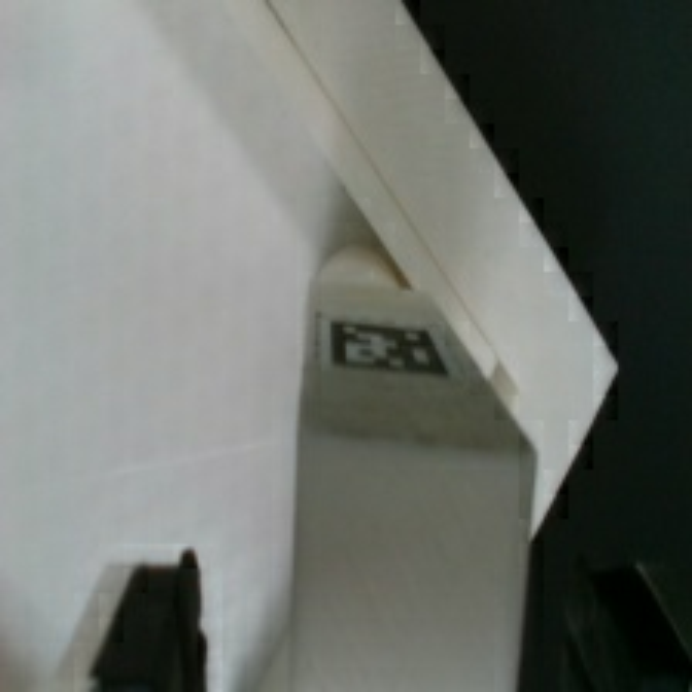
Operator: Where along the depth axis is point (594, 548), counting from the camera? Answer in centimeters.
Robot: 16.8 cm
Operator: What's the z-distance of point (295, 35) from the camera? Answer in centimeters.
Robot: 11.1 cm
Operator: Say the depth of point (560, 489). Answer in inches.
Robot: 6.5 in
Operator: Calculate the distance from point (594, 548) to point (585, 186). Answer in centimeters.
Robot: 7.0 cm
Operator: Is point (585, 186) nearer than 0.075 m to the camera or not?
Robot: no
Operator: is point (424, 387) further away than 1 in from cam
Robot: yes
